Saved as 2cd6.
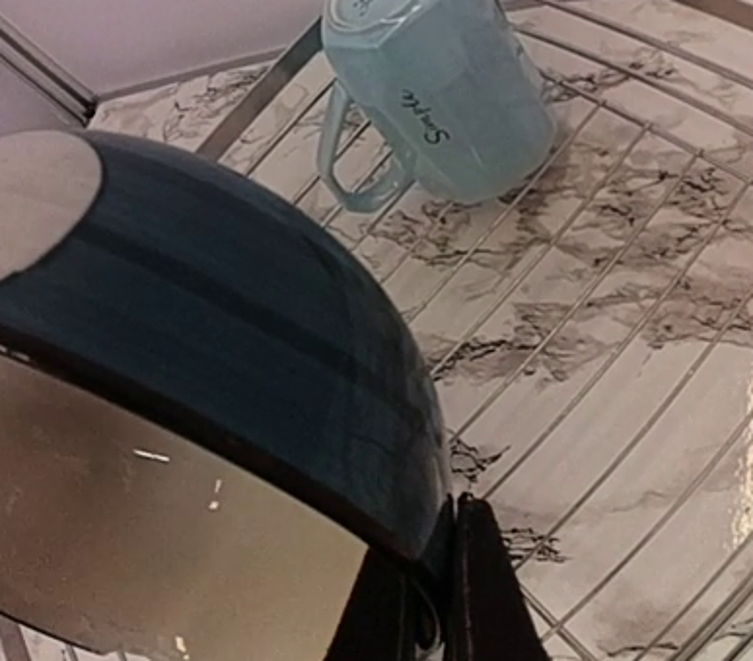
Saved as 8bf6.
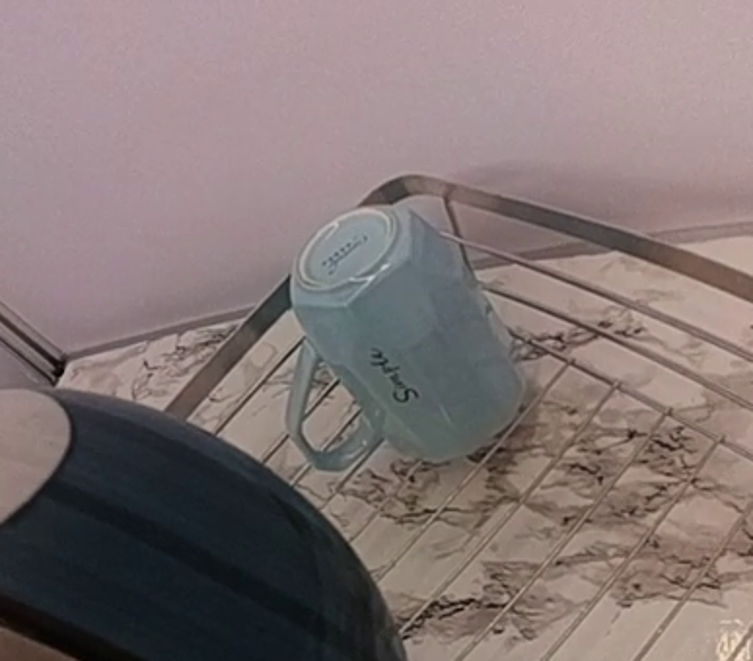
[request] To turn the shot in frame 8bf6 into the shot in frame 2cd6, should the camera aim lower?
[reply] yes
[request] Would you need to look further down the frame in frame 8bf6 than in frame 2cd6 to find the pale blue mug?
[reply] yes
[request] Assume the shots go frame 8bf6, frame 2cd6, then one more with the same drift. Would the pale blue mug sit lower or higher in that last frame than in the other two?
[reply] higher
